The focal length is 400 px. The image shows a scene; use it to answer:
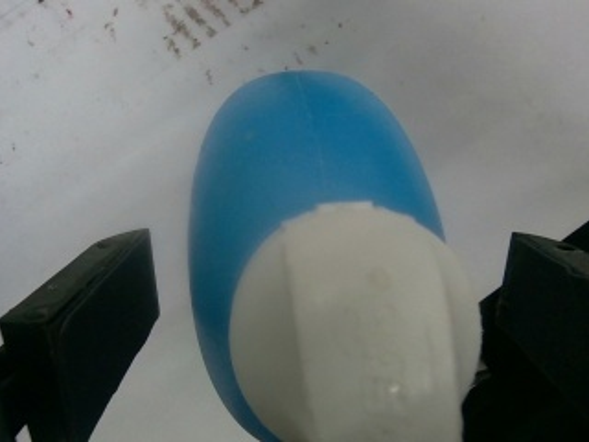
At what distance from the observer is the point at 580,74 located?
254 millimetres

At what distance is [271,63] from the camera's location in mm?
237

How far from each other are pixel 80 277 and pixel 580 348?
95 millimetres

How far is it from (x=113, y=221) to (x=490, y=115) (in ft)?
0.781

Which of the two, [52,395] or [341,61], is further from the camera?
[341,61]

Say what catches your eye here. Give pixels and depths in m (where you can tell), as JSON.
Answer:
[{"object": "white cap", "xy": [358, 323]}, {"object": "bottle", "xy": [330, 231], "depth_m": 0.051}]

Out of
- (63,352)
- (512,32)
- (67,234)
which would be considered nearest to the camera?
(63,352)

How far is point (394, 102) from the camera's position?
9.60 inches

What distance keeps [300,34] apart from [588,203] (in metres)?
0.210

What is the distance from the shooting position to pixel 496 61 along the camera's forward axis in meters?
0.249

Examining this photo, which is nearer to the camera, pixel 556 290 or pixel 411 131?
pixel 556 290

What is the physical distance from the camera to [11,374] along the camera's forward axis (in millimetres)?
60

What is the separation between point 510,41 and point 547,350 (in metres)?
0.232

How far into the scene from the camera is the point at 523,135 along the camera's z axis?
0.252 m

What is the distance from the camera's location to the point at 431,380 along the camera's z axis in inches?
1.64

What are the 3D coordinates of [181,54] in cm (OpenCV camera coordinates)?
(-6.7, -9.8, 23.3)

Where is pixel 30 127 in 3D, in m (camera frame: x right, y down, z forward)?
(-0.152, -0.054, 0.226)

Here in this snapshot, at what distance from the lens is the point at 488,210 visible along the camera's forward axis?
9.86 inches
